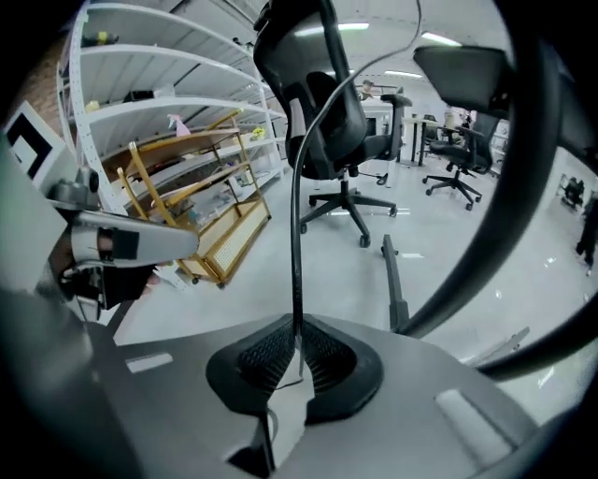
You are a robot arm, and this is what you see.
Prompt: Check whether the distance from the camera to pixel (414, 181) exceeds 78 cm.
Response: Yes

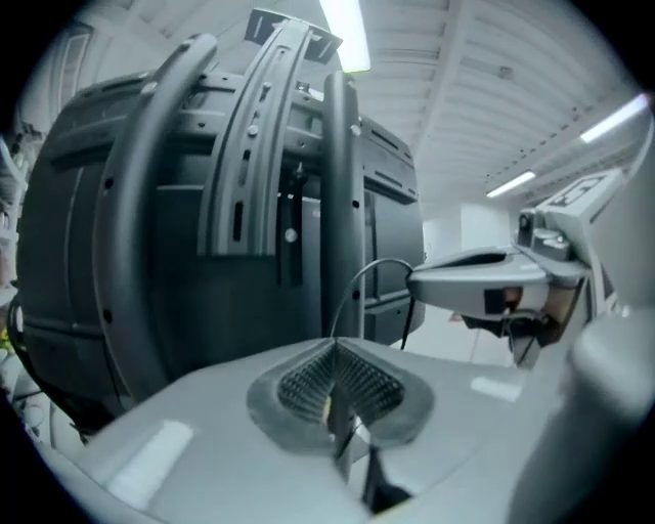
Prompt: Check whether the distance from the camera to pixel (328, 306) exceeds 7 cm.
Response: Yes

